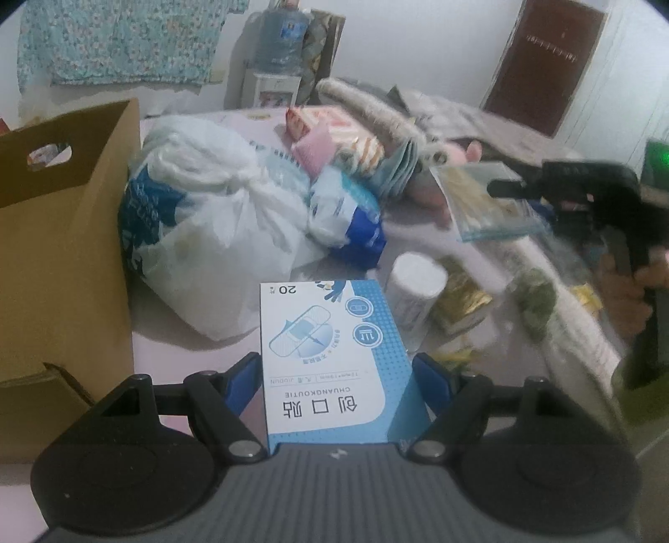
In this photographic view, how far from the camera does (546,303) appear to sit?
0.862ft

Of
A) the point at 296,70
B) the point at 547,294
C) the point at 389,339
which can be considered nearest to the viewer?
the point at 389,339

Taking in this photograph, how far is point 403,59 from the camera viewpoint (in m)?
1.792

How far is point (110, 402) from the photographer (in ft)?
0.237

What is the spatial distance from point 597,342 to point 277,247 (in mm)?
386

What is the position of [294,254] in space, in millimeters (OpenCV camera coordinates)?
(-36, -25, 262)

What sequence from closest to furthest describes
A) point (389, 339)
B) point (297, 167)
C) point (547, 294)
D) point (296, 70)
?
1. point (389, 339)
2. point (547, 294)
3. point (297, 167)
4. point (296, 70)

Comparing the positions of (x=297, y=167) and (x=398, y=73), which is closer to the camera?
(x=297, y=167)

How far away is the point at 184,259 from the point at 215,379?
13.2 cm

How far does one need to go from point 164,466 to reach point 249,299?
188 mm

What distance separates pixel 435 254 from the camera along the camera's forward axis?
14.21 inches

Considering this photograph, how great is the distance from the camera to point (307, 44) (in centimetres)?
141.0

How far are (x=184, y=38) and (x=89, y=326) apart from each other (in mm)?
1873

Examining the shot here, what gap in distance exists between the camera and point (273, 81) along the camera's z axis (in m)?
1.442

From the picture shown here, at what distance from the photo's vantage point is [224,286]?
0.706 ft

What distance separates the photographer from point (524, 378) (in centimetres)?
26.2

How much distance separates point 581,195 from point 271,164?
28.3cm

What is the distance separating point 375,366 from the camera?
0.420 feet

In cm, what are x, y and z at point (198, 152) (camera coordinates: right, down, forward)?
(-11.2, -10.6, 21.9)

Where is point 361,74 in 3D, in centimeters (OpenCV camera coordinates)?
(17.0, -143.1, 177.8)

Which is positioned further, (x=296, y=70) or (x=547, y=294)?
(x=296, y=70)

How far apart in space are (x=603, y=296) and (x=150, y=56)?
2095 mm

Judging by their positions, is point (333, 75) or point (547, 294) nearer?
point (547, 294)
